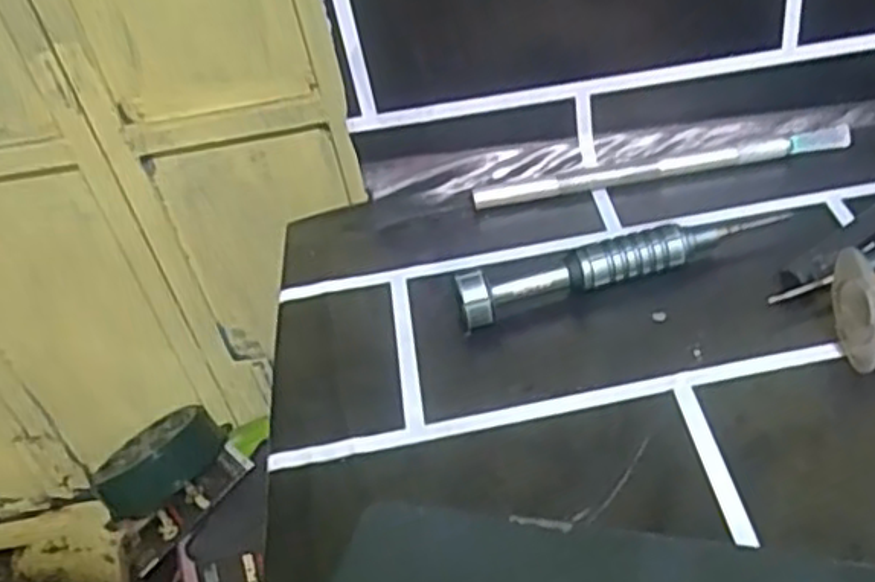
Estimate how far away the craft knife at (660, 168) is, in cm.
32.1
